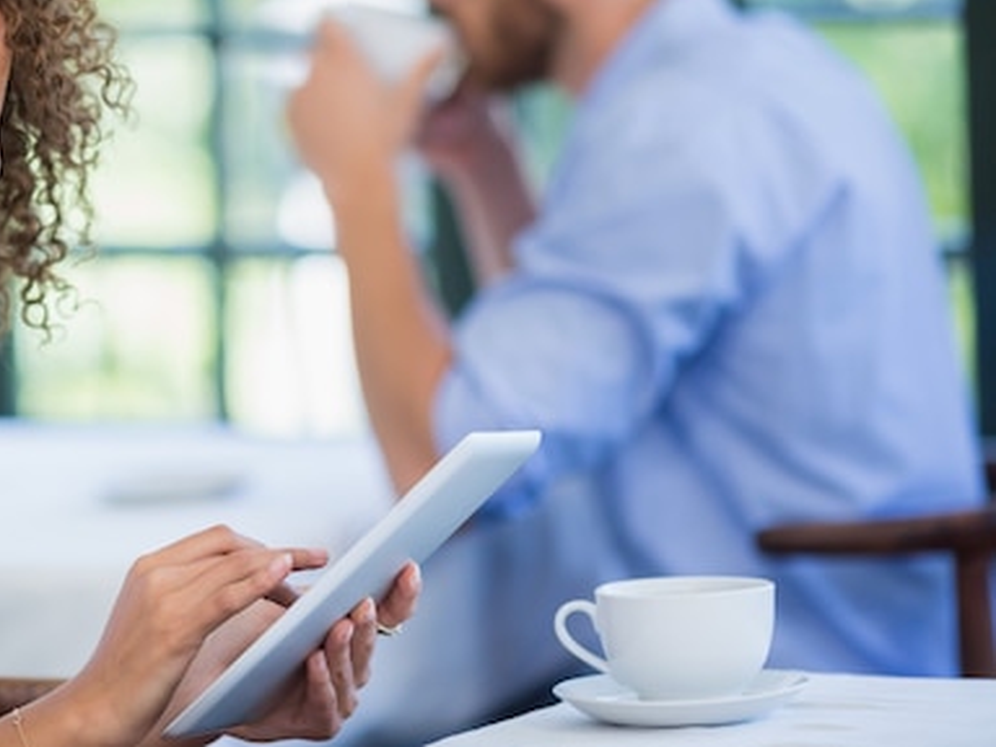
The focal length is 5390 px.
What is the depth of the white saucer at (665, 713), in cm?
304.1
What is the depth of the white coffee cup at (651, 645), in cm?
303.9
